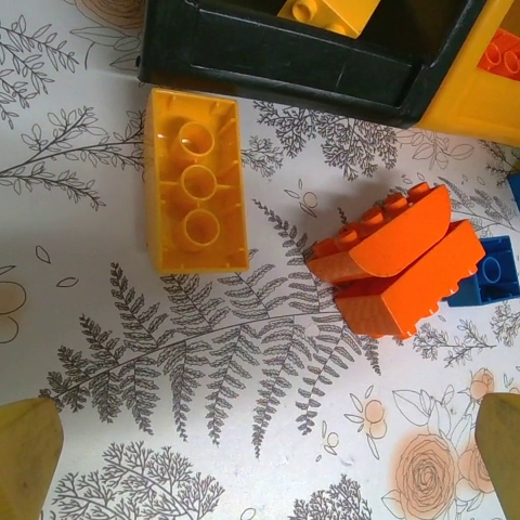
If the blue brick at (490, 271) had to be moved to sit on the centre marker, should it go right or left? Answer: left
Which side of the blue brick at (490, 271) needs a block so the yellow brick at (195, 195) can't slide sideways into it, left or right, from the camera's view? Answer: left
